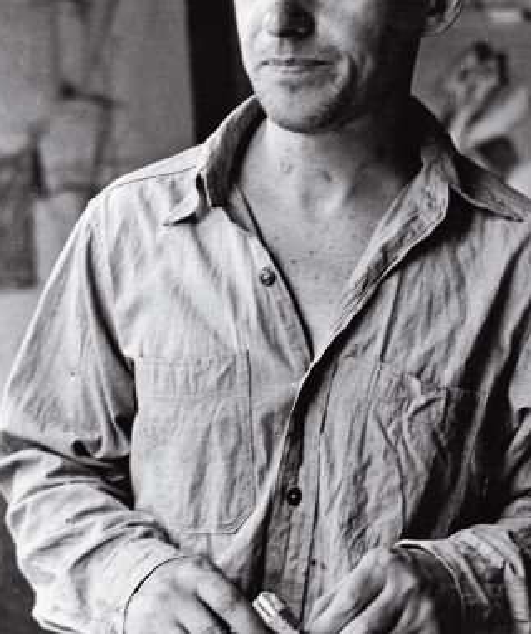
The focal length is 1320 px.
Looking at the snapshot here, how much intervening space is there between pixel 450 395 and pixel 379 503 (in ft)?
0.36

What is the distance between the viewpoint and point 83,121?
181 centimetres

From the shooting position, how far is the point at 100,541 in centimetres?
112

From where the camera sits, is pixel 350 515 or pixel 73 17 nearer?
pixel 350 515

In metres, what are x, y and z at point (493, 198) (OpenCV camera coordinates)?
(0.20, -0.11, 1.17)

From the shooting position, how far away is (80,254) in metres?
1.18

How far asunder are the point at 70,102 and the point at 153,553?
0.87 meters

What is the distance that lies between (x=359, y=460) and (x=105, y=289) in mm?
270

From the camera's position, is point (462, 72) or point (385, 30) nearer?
point (385, 30)

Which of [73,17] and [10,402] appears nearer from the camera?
[10,402]

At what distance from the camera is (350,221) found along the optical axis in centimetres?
116

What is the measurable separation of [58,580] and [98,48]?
88cm

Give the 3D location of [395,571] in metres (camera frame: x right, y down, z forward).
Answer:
(0.10, 0.20, 1.05)

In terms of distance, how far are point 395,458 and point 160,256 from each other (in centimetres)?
27

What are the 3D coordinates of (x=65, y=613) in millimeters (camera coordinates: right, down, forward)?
(-170, 251, 1137)

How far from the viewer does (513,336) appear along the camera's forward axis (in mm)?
1143

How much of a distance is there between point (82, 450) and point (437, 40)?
0.92 metres

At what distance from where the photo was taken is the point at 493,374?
3.74 ft

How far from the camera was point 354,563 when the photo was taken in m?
1.12

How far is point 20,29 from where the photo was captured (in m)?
1.79

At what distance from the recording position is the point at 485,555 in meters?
1.09
